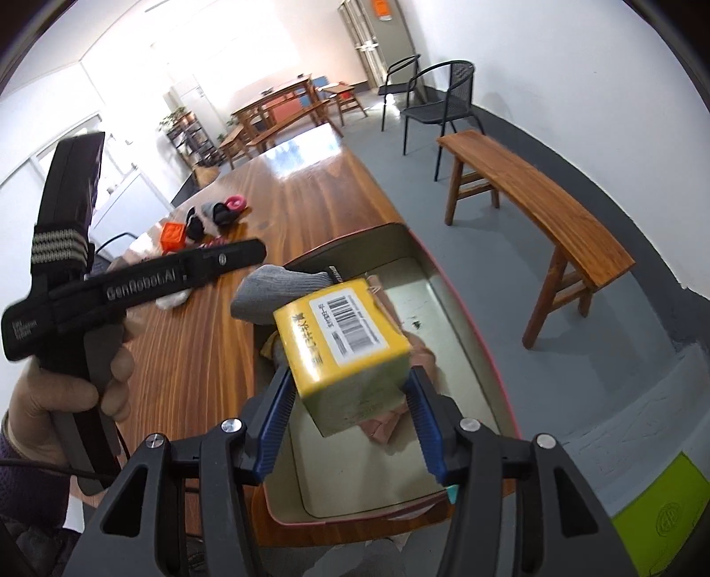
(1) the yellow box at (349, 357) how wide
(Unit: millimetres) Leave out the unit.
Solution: 40
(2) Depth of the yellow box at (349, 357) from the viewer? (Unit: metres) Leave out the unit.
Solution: 0.090
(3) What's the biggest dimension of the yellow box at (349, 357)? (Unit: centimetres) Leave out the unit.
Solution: 5.8
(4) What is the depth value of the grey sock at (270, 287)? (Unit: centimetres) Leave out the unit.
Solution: 21.8
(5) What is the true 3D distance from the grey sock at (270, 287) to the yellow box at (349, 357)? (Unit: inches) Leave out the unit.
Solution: 5.8
